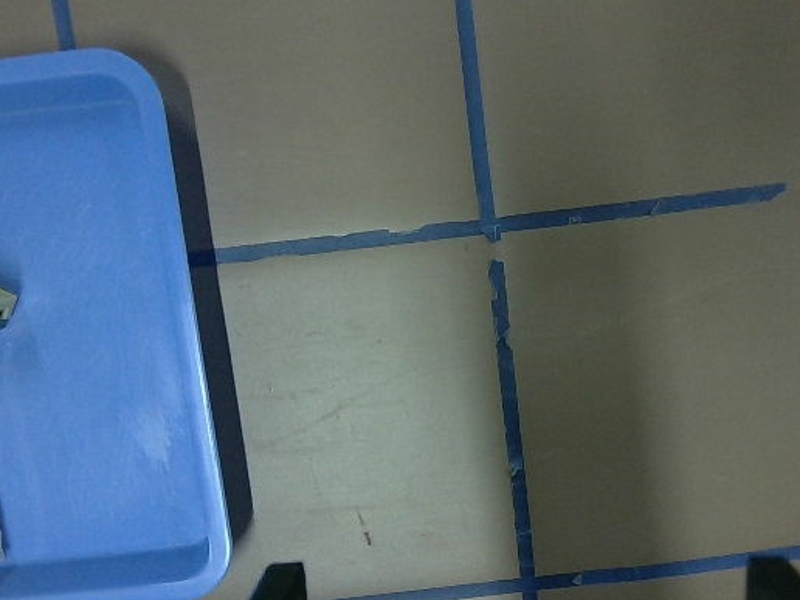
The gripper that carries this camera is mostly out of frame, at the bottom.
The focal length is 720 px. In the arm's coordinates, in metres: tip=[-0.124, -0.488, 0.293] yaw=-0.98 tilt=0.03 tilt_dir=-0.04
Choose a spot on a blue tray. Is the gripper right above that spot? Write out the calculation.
Blue tray: pixel (90, 437)
Going straight down, the gripper lands at: (479, 365)
Offset right in the image: about -0.248 m
Offset up in the image: about -0.042 m
Image right, in the arm's axes = (cos(yaw), sin(yaw)) = (cos(-0.98), sin(-0.98)) = (0.557, -0.830)
Image up, in the arm's axes = (-sin(yaw), cos(yaw)) = (0.830, 0.557)
Move = offset right * image right + offset up * image up = -0.248 * (0.557, -0.830) + (-0.042) * (0.830, 0.557) = (-0.173, 0.182) m
Goal = tip + move = (-0.124, -0.488) + (-0.173, 0.182) = (-0.297, -0.306) m
Length of the move = sqrt((-0.173)^2 + 0.182^2) = 0.251 m
Lined up (within 0.02 m)? 0.251 >= 0.02, so no
